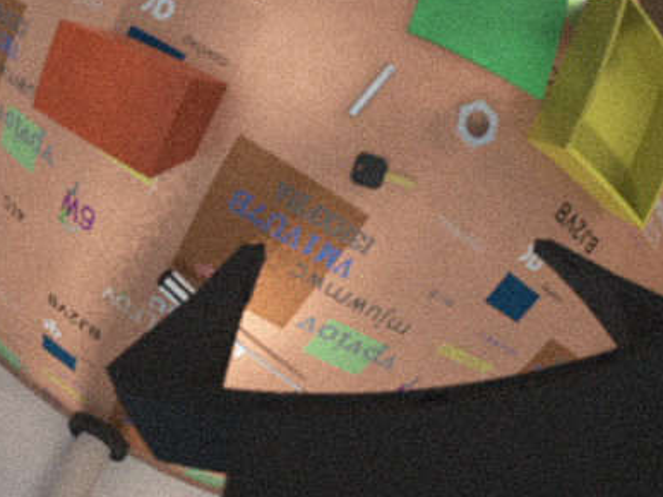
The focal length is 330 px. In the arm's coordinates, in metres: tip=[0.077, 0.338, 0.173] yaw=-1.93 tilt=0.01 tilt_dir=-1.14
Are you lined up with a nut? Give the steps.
Nut: at (483, 129)
Where the gripper would land: (376, 188)
Error right in the picture: about 0.066 m
Error up in the picture: about 0.041 m
Picture right, in the arm's axes = (cos(yaw), sin(yaw)) = (cos(-1.93), sin(-1.93)) = (-0.352, -0.936)
Picture up, in the arm's axes = (-sin(yaw), cos(yaw)) = (0.936, -0.352)
Move = error right * picture right + error up * picture up = 0.066 * (-0.352, -0.936) + 0.041 * (0.936, -0.352) = (0.015, -0.076) m
New position = tip + move = (0.077, 0.338) + (0.015, -0.076) = (0.092, 0.262) m
Distance to move = sqrt(0.015^2 + (-0.076)^2) = 0.077 m
Lined up (within 0.02 m)? 0.077 >= 0.02, so no
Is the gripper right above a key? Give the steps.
Key: at (376, 172)
Where the gripper would land: (376, 188)
Error right in the picture: about -0.001 m
Error up in the picture: about 0.011 m
Picture right, in the arm's axes = (cos(yaw), sin(yaw)) = (cos(-1.93), sin(-1.93)) = (-0.352, -0.936)
Picture up, in the arm's axes = (-sin(yaw), cos(yaw)) = (0.936, -0.352)
Move = error right * picture right + error up * picture up = -0.001 * (-0.352, -0.936) + 0.011 * (0.936, -0.352) = (0.011, -0.003) m
New position = tip + move = (0.077, 0.338) + (0.011, -0.003) = (0.088, 0.335) m
Distance to move = sqrt(0.011^2 + (-0.003)^2) = 0.011 m
Lined up (within 0.02 m)? 0.011 < 0.02, so yes
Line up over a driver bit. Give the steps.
Driver bit: at (370, 89)
Where the gripper would land: (376, 188)
Error right in the picture: about -0.005 m
Error up in the picture: about 0.060 m
Picture right, in the arm's axes = (cos(yaw), sin(yaw)) = (cos(-1.93), sin(-1.93)) = (-0.352, -0.936)
Picture up, in the arm's axes = (-sin(yaw), cos(yaw)) = (0.936, -0.352)
Move = error right * picture right + error up * picture up = -0.005 * (-0.352, -0.936) + 0.060 * (0.936, -0.352) = (0.058, -0.016) m
New position = tip + move = (0.077, 0.338) + (0.058, -0.016) = (0.135, 0.322) m
Distance to move = sqrt(0.058^2 + (-0.016)^2) = 0.060 m
Already lined up (within 0.02 m)? 0.060 >= 0.02, so no
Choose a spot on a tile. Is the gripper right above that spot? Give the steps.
Tile: at (492, 2)
Where the gripper would land: (376, 188)
Error right in the picture: about 0.073 m
Error up in the picture: about 0.124 m
Picture right, in the arm's axes = (cos(yaw), sin(yaw)) = (cos(-1.93), sin(-1.93)) = (-0.352, -0.936)
Picture up, in the arm's axes = (-sin(yaw), cos(yaw)) = (0.936, -0.352)
Move = error right * picture right + error up * picture up = 0.073 * (-0.352, -0.936) + 0.124 * (0.936, -0.352) = (0.090, -0.112) m
New position = tip + move = (0.077, 0.338) + (0.090, -0.112) = (0.167, 0.226) m
Distance to move = sqrt(0.090^2 + (-0.112)^2) = 0.144 m
Lined up (within 0.02 m)? 0.144 >= 0.02, so no
